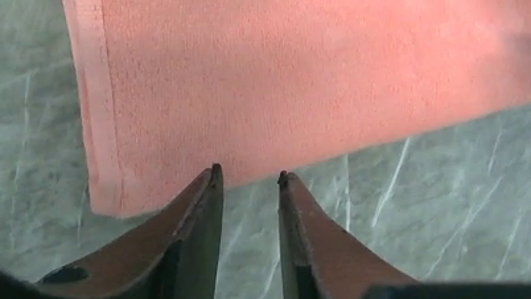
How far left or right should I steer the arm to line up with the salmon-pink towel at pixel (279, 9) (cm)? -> Roughly 0.8 cm to the right for the salmon-pink towel.
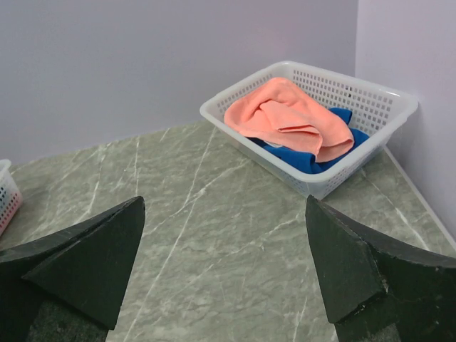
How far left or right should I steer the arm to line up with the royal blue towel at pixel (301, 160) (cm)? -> Roughly 10.7 cm to the right for the royal blue towel at pixel (301, 160).
